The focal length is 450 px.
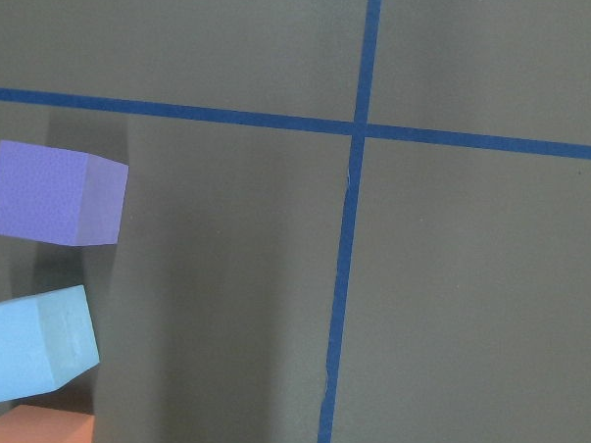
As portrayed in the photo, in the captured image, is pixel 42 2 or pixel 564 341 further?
pixel 42 2

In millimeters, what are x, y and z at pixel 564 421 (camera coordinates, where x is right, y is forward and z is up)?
(199, 332, -149)

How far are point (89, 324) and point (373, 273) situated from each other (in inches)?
8.68

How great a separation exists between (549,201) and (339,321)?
18.0 centimetres

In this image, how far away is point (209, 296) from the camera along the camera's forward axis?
0.35 meters

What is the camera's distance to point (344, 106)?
341 millimetres

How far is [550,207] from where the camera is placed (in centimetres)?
33.2

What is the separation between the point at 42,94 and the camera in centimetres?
35.5

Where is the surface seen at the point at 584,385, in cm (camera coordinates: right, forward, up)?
(21.4, 33.1, -12.2)

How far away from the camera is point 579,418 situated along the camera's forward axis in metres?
0.33

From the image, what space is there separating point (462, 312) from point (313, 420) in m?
0.14

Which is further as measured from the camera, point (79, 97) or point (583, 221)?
point (79, 97)

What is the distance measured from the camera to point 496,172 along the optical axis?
33.4 centimetres

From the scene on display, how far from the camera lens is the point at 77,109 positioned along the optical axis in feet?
1.16

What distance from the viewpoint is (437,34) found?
0.34 meters

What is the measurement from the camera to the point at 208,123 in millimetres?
347

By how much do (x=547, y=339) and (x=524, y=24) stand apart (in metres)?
0.23

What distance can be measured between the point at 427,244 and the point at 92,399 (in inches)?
11.20

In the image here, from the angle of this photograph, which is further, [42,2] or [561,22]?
[42,2]

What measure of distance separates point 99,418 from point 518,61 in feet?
1.38

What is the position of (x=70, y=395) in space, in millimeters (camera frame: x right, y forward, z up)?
(-176, 355, -136)
